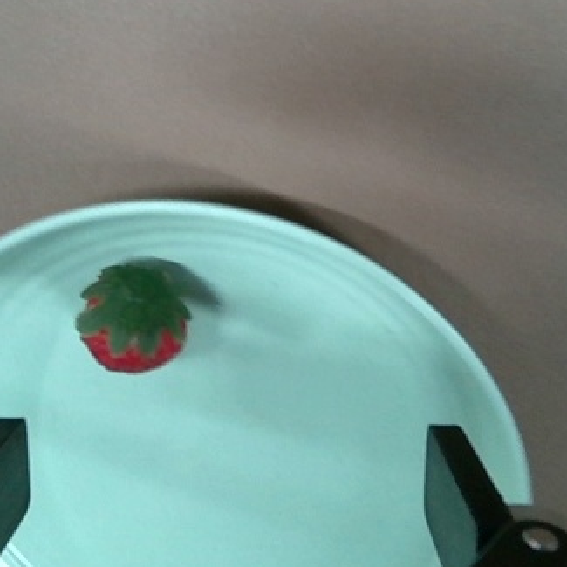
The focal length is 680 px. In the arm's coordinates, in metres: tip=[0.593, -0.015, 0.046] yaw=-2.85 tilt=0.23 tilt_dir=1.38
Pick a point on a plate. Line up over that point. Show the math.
Plate: pixel (442, 337)
Going straight down, the gripper lands at: (254, 361)
Error right in the picture ≈ 0.053 m
Error up in the picture ≈ 0.022 m
Picture right, in the arm's axes = (cos(yaw), sin(yaw)) = (cos(-2.85), sin(-2.85)) = (-0.958, -0.287)
Picture up, in the arm's axes = (-sin(yaw), cos(yaw)) = (0.287, -0.958)
Move = error right × picture right + error up × picture up = 0.053 × (-0.958, -0.287) + 0.022 × (0.287, -0.958) = (-0.044, -0.036) m
Target = tip + move = (0.593, -0.015) + (-0.044, -0.036) = (0.549, -0.051) m
Length of the move = √((-0.044)² + (-0.036)²) = 0.057 m
Already lined up (within 0.02 m)? 0.057 ≥ 0.02, so no
